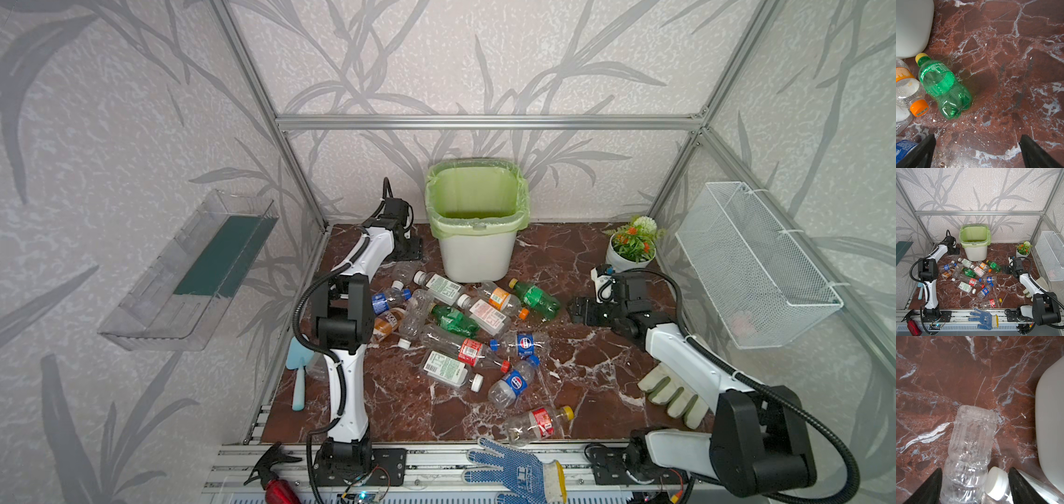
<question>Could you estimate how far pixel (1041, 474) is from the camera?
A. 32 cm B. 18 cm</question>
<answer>B</answer>
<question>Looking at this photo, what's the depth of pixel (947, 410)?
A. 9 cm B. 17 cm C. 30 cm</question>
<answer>B</answer>
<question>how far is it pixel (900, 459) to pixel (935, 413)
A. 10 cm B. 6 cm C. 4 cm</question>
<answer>A</answer>
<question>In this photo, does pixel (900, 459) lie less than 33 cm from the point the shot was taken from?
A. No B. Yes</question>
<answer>B</answer>
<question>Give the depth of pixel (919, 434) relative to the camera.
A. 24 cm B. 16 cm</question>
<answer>B</answer>
